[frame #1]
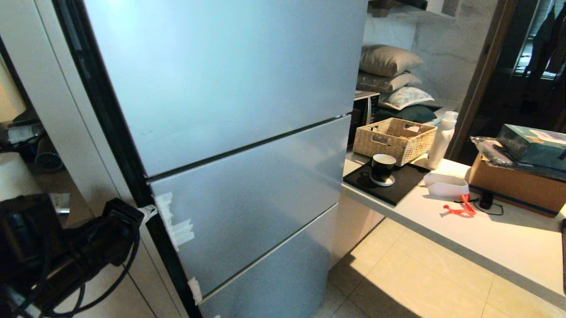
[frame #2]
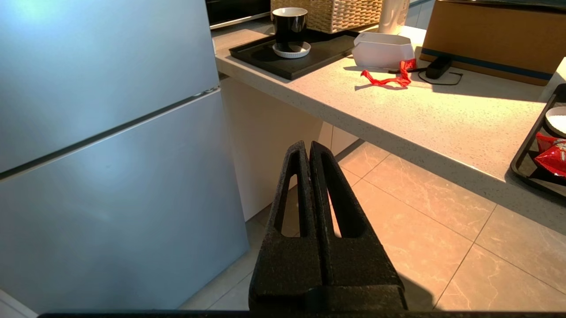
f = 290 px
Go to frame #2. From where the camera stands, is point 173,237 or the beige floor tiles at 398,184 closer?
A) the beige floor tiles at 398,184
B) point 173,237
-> B
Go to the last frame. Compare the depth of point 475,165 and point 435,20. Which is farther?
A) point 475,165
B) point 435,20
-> B
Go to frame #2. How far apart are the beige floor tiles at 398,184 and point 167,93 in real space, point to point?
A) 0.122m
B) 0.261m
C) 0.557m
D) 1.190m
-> D
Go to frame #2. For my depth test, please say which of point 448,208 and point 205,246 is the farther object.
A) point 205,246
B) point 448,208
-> B
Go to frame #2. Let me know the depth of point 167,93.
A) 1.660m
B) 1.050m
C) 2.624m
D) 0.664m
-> D
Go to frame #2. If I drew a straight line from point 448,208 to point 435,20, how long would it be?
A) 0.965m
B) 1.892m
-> A
